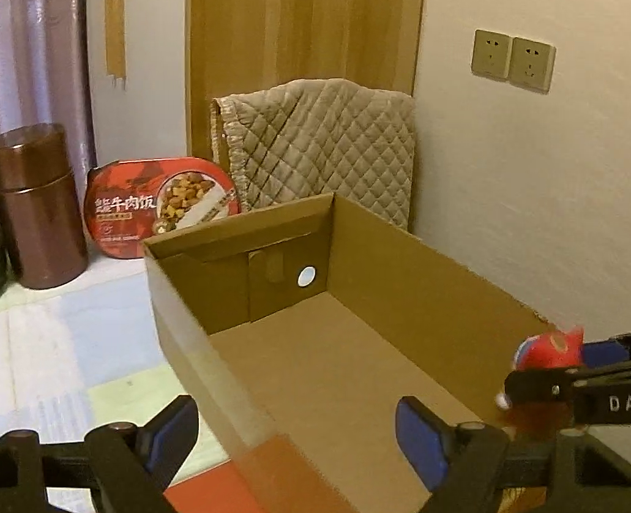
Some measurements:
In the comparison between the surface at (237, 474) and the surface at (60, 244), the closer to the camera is the surface at (237, 474).
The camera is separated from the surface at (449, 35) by 82.1cm.
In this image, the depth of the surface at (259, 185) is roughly 71.9cm.
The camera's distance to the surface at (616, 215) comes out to 65.4cm.
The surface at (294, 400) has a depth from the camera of 40.3cm.
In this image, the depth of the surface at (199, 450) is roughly 34.4cm.
